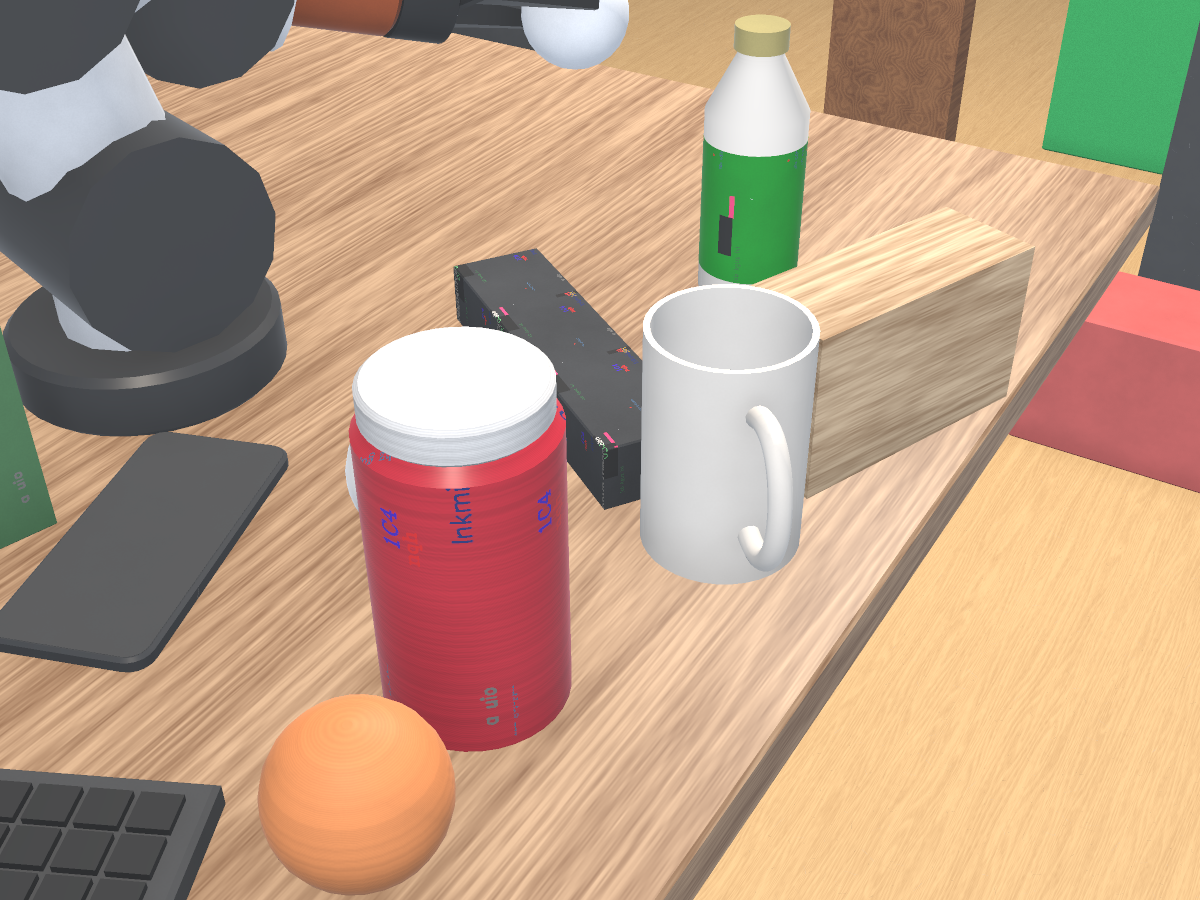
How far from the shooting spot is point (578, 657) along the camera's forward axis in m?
0.58

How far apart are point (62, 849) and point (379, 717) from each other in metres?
0.12

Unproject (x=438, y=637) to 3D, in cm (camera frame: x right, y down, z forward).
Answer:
(-5.7, 6.7, 50.1)

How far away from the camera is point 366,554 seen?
507mm

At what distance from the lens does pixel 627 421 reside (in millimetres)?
663

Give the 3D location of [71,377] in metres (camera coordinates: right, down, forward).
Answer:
(-0.262, -0.036, 0.698)

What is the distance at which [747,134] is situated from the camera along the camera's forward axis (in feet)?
2.50

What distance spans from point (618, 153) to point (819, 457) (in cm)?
41.3

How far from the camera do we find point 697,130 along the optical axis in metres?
1.04

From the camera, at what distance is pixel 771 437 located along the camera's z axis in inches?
21.69

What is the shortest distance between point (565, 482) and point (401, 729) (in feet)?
0.34

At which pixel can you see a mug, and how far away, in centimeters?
(725, 430), 57.3 centimeters

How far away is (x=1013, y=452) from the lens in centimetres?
197.1

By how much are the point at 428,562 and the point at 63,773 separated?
0.17m

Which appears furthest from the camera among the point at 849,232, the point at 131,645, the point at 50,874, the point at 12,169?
the point at 849,232

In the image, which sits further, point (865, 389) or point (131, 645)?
point (865, 389)

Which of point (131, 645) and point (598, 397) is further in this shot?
point (598, 397)

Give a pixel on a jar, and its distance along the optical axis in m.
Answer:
(466, 531), 0.472 m

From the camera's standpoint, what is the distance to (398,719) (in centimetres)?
47.1
